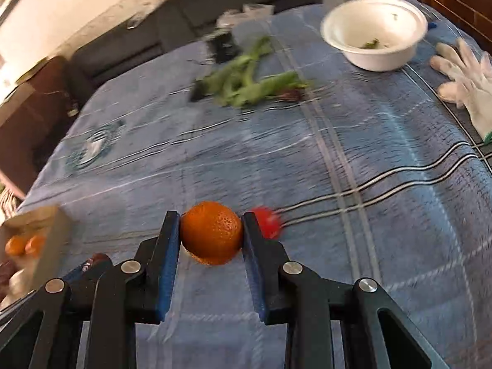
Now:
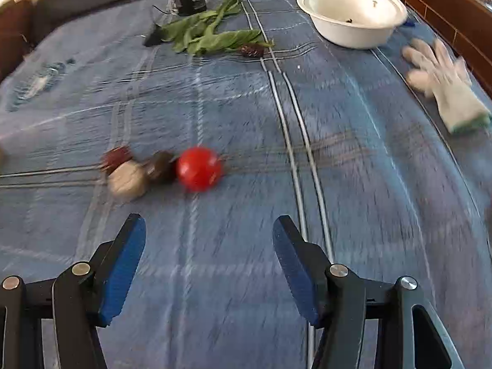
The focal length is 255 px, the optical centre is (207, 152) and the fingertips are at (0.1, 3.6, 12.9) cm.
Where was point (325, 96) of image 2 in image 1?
[365, 135]
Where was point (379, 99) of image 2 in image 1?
[415, 125]
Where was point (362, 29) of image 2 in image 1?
[389, 53]
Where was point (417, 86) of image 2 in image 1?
[448, 99]
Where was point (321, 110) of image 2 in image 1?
[362, 150]
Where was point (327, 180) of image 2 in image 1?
[373, 219]
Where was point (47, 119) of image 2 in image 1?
[111, 186]
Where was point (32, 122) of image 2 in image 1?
[97, 189]
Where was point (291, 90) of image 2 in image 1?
[333, 135]
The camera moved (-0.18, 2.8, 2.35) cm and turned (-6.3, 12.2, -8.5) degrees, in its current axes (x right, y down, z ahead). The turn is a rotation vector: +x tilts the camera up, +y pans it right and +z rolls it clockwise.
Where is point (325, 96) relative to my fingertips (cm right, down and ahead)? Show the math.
Match in image 1: (365, 135)
Lens distortion: too large to triangulate
Depth by eye ≈ 20.5 cm
Right of the camera ≈ 10.5 cm
Down from the camera ≈ -5.0 cm
Offset = (right, down, depth) − fingertips = (10.5, -5.0, 20.5) − (0.1, 3.6, 12.9) = (10.4, -8.6, 7.6) cm
Would the fingertips close on that exact spot? no
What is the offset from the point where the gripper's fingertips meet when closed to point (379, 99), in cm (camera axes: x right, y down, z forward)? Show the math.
Match in image 1: (415, 125)
Lens distortion: too large to triangulate
Depth by eye ≈ 20.0 cm
Right of the camera ≈ 16.5 cm
Down from the camera ≈ -5.1 cm
Offset = (right, down, depth) − fingertips = (16.5, -5.1, 20.0) − (0.1, 3.6, 12.9) = (16.4, -8.7, 7.1) cm
Would the fingertips close on that exact spot? no
